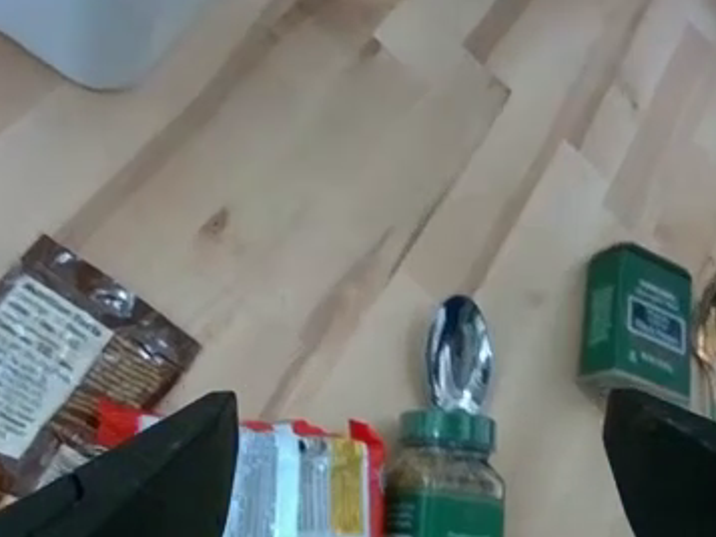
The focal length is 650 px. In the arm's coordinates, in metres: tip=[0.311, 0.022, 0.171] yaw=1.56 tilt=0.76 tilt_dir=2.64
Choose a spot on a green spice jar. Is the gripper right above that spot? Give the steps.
Green spice jar: at (450, 517)
Spot straight below the gripper: (208, 471)
Offset right in the image: about 0.090 m
Offset up in the image: about -0.019 m
Image right, in the arm's axes = (cos(yaw), sin(yaw)) = (cos(1.56), sin(1.56)) = (0.011, 1.000)
Image up, in the arm's axes = (-sin(yaw), cos(yaw)) = (-1.000, 0.011)
Move = offset right * image right + offset up * image up = 0.090 * (0.011, 1.000) + (-0.019) * (-1.000, 0.011) = (0.020, 0.090) m
Target = tip + move = (0.311, 0.022) + (0.020, 0.090) = (0.331, 0.112) m
Length of the move = sqrt(0.020^2 + 0.090^2) = 0.092 m
Lined up (within 0.02 m)? 0.092 >= 0.02, so no
